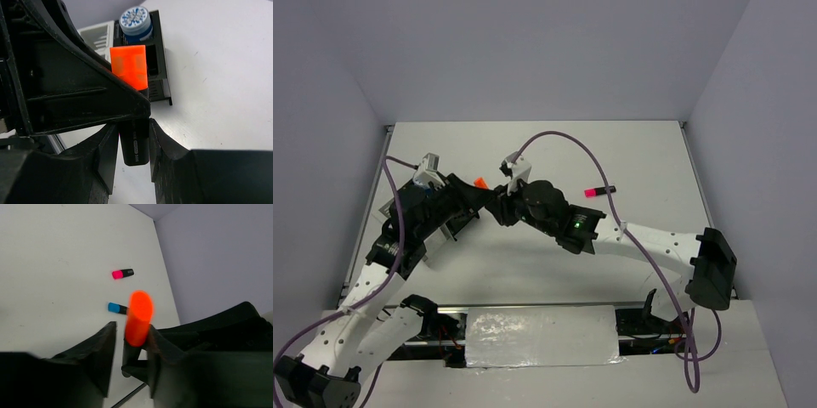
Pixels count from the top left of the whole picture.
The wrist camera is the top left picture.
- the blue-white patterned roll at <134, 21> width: 6.2cm
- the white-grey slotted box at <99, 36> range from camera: 43.1cm
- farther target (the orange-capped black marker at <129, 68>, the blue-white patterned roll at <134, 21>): the blue-white patterned roll
